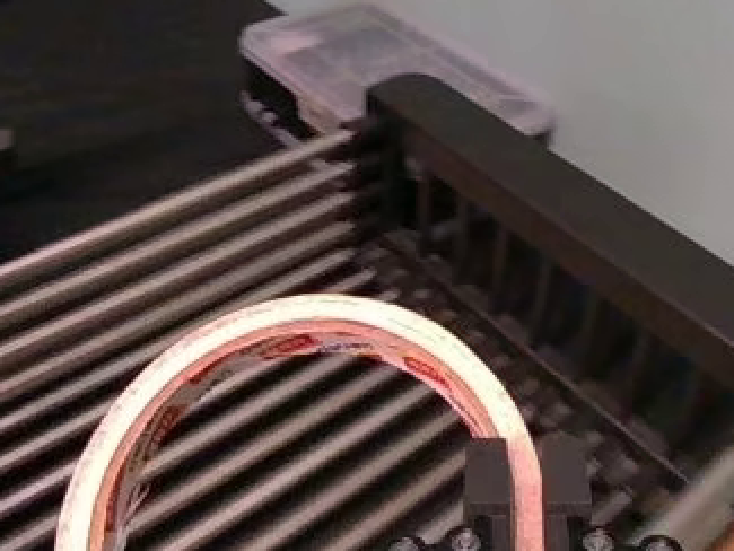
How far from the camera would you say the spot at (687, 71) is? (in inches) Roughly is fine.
14 inches or so.
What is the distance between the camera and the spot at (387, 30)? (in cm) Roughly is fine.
It's 48 centimeters away.
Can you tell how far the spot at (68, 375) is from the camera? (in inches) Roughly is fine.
About 13 inches.
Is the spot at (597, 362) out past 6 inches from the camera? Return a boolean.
true
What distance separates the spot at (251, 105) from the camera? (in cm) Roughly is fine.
50 centimeters from the camera.
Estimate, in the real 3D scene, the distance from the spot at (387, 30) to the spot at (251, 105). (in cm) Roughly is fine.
~9 centimeters
